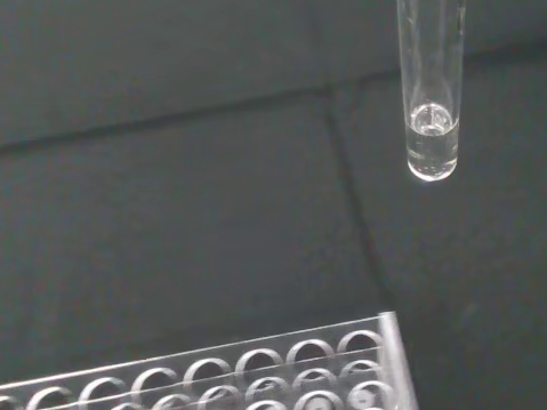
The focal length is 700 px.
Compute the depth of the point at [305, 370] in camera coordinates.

386 millimetres

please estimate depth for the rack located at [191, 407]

380 millimetres

